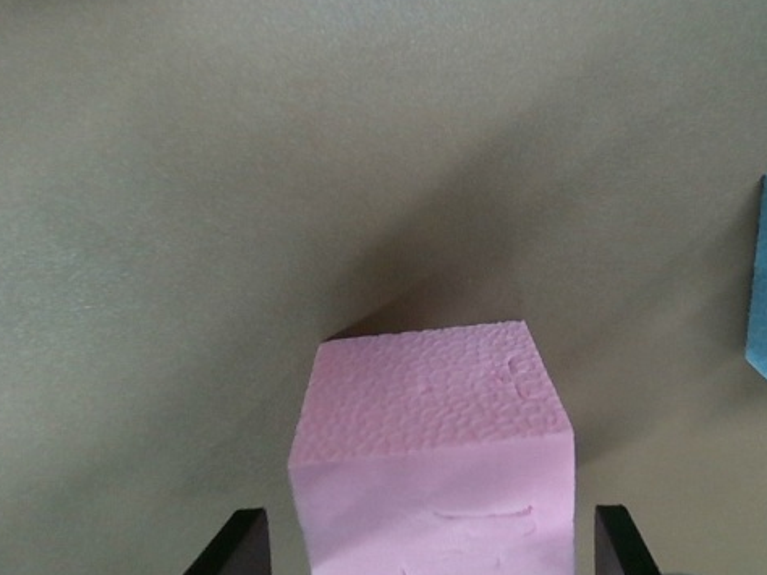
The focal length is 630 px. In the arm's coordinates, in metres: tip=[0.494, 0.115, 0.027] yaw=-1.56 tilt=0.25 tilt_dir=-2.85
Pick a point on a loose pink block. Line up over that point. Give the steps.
Loose pink block: pixel (432, 502)
Where the gripper would land: (432, 523)
Error right in the image ≈ 0.000 m
Error up in the image ≈ 0.028 m
Image right, in the arm's axes = (cos(yaw), sin(yaw)) = (cos(-1.56), sin(-1.56)) = (0.011, -1.000)
Image up, in the arm's axes = (-sin(yaw), cos(yaw)) = (1.000, 0.011)
Move = error right * image right + error up * image up = 0.000 * (0.011, -1.000) + 0.028 * (1.000, 0.011) = (0.028, 0.000) m
Goal = tip + move = (0.494, 0.115) + (0.028, 0.000) = (0.522, 0.115) m
Distance to move = sqrt(0.028^2 + 0.000^2) = 0.028 m
Already lined up (within 0.02 m)? 0.028 >= 0.02, so no
